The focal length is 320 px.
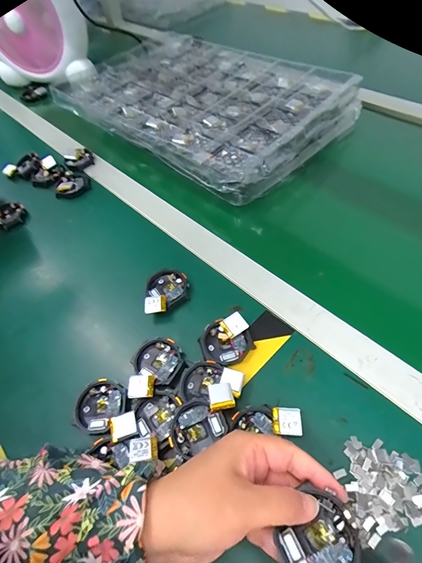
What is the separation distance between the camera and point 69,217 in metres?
0.57

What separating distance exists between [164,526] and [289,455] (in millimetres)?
91

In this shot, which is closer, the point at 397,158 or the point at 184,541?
the point at 184,541

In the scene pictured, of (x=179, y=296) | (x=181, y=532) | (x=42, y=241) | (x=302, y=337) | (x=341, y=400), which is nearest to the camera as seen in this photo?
(x=181, y=532)

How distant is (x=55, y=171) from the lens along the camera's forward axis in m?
0.57

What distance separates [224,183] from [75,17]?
0.66 m

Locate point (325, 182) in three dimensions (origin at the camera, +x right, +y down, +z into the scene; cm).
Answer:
(21.2, -18.3, 59.1)

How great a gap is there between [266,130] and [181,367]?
372 mm

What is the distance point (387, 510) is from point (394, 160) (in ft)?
1.92

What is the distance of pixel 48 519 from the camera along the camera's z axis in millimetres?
203

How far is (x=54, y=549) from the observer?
0.19 metres

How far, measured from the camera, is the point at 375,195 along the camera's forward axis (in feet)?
2.03

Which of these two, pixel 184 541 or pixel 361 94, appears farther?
pixel 361 94

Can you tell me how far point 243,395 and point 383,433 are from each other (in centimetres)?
12.4

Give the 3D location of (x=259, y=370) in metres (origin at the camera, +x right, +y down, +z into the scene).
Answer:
(0.048, 0.089, 0.318)

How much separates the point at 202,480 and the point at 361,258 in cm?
54.2

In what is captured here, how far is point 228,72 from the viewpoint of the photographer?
608mm

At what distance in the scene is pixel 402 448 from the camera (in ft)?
0.88

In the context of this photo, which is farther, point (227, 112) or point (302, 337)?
point (227, 112)

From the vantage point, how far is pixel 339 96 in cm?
49.2

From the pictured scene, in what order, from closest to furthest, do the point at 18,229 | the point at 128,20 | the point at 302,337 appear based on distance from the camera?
the point at 302,337 < the point at 18,229 < the point at 128,20

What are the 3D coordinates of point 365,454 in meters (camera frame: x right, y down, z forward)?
(0.128, 0.144, 0.265)

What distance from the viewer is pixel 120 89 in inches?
24.86
